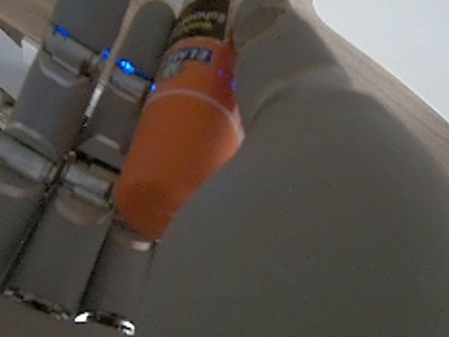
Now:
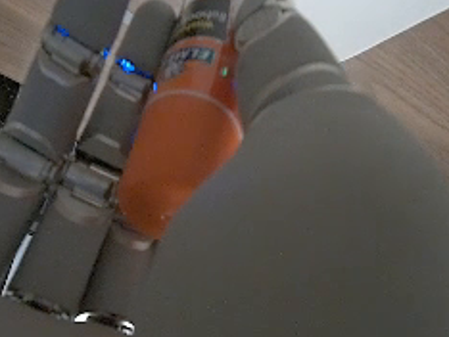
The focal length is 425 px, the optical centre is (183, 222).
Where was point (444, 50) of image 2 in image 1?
out of view
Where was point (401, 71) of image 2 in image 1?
out of view
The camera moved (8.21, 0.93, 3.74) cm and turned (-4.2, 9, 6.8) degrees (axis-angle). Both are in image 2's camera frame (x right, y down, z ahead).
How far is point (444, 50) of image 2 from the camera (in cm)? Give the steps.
In image 1: out of view, so can't triangulate
Depth ≈ 28.0 cm
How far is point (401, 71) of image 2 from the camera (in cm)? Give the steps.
In image 1: out of view, so can't triangulate
Depth ≈ 31.2 cm
